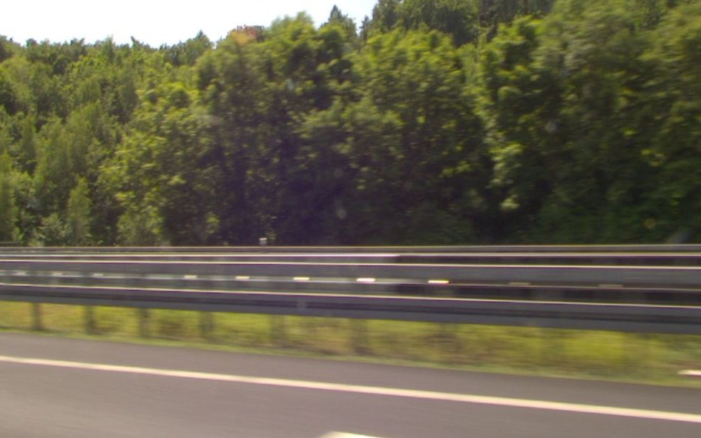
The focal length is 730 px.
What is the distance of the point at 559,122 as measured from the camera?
4473 centimetres

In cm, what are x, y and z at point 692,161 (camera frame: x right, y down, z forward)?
(1520, -246, 3443)

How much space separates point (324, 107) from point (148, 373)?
31.7m

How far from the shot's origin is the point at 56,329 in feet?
42.0

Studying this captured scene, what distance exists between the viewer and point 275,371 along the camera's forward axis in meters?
8.58

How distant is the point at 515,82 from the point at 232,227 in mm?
19763

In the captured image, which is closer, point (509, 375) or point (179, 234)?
point (509, 375)

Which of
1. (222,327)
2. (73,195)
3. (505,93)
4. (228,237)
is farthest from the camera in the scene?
(73,195)

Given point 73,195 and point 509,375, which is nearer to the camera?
point 509,375

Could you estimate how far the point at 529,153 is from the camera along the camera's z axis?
143ft

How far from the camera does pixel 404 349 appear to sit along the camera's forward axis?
10330 mm

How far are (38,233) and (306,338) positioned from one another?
207 feet

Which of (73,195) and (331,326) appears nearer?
(331,326)

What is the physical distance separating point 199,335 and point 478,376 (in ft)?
16.4

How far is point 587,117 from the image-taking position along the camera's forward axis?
36853 millimetres

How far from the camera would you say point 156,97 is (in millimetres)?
43362

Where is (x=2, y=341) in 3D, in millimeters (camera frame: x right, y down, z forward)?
(-5496, 1853, 10980)

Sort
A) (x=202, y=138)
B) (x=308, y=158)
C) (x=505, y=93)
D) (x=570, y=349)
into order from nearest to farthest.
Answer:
(x=570, y=349) < (x=308, y=158) < (x=505, y=93) < (x=202, y=138)

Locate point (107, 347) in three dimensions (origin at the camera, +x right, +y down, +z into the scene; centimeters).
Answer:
(-355, 181, 1031)

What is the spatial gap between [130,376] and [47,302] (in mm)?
5216

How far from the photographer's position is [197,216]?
1854 inches

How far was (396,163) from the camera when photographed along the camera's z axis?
1618 inches

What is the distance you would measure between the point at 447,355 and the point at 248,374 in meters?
2.92
